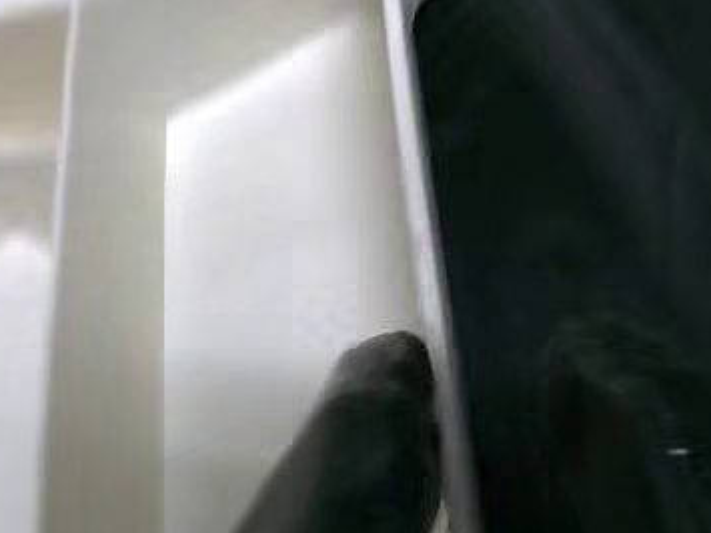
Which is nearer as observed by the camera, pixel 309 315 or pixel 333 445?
pixel 333 445

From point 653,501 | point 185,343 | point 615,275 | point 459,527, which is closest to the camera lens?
point 653,501

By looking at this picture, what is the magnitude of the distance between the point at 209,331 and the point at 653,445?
10.1 cm

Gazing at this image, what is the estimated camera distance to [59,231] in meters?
0.15

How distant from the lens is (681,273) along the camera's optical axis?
0.12 m

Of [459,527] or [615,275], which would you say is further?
[615,275]

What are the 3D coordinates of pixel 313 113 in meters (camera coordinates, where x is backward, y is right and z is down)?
(-0.169, -0.008, -0.031)

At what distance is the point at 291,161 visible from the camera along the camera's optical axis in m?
0.17

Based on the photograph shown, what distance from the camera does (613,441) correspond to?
0.07 m

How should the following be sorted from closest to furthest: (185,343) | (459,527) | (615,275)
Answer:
1. (459,527)
2. (615,275)
3. (185,343)

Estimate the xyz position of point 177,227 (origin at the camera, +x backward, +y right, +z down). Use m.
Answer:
(-0.166, -0.035, -0.008)

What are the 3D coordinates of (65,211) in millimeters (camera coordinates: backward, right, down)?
(-154, -53, -10)

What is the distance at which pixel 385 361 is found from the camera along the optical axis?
0.09m

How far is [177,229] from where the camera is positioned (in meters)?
0.17

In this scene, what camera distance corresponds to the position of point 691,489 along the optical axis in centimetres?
5.9

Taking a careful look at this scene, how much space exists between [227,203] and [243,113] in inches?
0.88

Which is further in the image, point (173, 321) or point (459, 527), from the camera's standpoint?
point (173, 321)

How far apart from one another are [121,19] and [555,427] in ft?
0.43

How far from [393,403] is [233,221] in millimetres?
93

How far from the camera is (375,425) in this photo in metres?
0.07

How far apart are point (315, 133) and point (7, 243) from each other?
69mm

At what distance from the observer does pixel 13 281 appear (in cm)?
17.2
